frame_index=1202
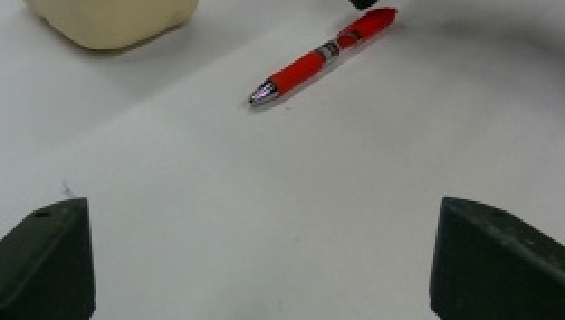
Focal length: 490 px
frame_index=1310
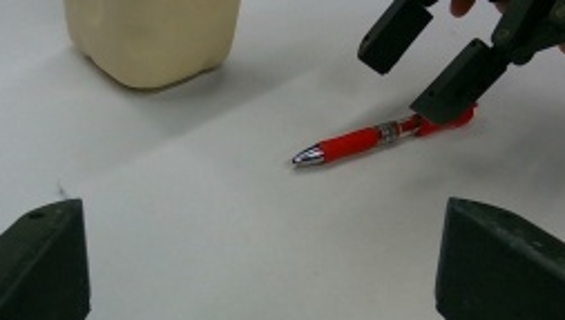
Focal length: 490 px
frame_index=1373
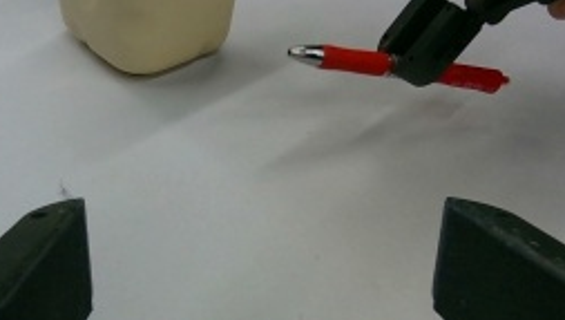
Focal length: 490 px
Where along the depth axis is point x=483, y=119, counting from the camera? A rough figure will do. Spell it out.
Three hundred twenty millimetres
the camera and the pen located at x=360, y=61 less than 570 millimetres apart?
Yes
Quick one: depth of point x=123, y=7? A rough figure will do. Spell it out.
Two hundred forty-two millimetres
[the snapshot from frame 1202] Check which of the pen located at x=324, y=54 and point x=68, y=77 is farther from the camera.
The pen located at x=324, y=54
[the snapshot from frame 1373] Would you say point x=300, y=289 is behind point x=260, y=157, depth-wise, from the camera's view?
No
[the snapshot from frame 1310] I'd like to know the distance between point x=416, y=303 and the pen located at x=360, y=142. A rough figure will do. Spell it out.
Ninety-six millimetres
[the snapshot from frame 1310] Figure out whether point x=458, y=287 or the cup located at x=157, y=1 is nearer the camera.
Point x=458, y=287
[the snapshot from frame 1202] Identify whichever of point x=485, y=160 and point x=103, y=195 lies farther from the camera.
Point x=485, y=160
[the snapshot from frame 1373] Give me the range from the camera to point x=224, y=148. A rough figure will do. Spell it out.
Two hundred forty-six millimetres
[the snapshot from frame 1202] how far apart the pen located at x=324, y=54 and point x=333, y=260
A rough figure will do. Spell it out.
One hundred thirty-one millimetres
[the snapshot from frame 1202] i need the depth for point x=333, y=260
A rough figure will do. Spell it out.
One hundred ninety-three millimetres
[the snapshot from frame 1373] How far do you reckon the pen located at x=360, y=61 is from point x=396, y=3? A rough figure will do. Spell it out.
Two hundred ten millimetres
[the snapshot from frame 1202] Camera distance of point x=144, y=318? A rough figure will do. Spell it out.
One hundred fifty-eight millimetres
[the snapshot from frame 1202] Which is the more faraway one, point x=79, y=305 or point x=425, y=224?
Point x=425, y=224
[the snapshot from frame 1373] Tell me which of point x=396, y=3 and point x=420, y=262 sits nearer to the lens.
Point x=420, y=262
